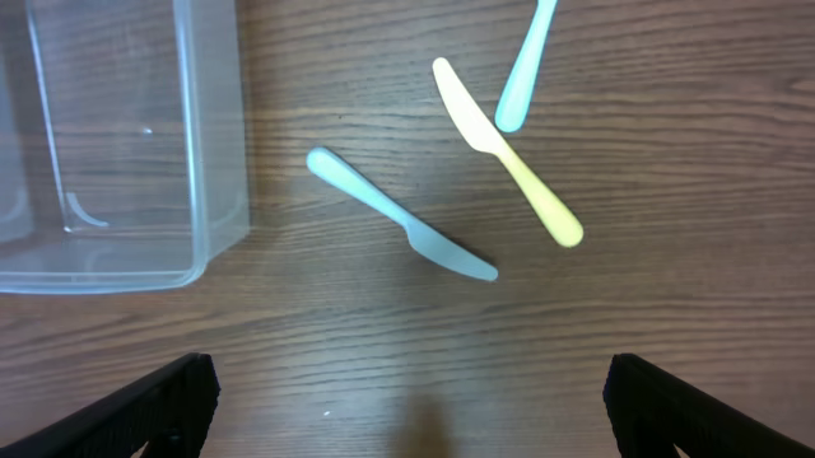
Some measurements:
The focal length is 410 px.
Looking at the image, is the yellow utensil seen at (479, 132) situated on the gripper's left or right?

right

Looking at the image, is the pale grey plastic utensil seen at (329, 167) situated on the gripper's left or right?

left

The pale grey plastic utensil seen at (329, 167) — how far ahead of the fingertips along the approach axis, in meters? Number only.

0.238

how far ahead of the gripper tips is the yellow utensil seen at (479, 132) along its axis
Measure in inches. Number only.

9.5

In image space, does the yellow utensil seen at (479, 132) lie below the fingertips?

no

